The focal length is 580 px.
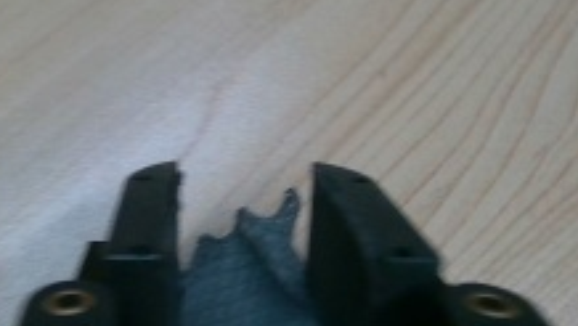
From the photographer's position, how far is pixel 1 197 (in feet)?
0.365

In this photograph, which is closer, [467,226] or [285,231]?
[285,231]

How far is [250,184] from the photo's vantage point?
12.9 centimetres

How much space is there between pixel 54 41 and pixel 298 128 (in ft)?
0.203

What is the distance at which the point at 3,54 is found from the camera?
0.413ft

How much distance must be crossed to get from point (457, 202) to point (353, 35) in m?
0.050

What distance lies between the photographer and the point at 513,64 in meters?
0.166

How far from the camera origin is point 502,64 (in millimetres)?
165

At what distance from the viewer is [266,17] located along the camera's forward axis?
15.2 cm

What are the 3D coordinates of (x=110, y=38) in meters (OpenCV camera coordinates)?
(-0.044, -0.030, 0.136)

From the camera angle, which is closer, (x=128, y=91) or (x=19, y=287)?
(x=19, y=287)

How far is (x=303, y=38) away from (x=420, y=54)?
3.1cm

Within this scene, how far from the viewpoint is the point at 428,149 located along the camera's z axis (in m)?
0.146

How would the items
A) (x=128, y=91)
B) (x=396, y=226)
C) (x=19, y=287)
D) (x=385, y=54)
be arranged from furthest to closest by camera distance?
(x=385, y=54), (x=128, y=91), (x=19, y=287), (x=396, y=226)

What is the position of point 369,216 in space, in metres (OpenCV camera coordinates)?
(0.011, 0.008, 0.086)

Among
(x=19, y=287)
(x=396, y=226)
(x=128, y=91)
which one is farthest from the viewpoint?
(x=128, y=91)

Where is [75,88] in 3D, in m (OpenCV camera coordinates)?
(-0.049, -0.017, 0.127)

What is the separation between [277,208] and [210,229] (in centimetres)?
1.8

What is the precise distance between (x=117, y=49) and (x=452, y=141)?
84 millimetres

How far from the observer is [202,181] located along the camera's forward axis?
0.413 feet

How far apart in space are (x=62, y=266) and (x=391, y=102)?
0.088 metres

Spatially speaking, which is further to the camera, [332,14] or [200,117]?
[332,14]

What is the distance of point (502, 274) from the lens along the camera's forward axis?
136 mm
